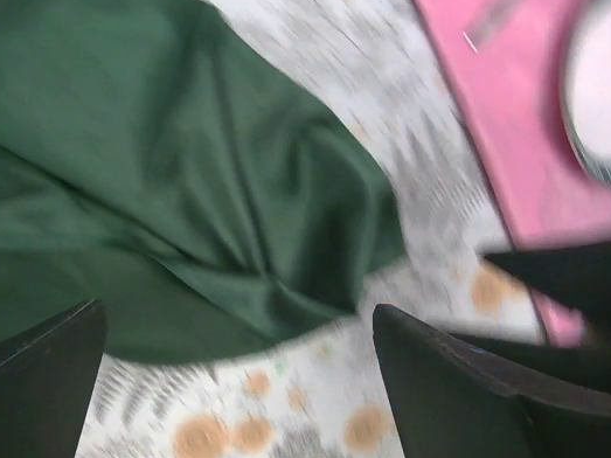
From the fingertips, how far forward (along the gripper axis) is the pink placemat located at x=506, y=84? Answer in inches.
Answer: 10.9 inches.
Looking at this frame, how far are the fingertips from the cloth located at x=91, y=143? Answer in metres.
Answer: 0.172 metres.
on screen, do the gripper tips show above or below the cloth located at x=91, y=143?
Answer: Below.
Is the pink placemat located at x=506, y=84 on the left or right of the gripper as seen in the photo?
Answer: Right.
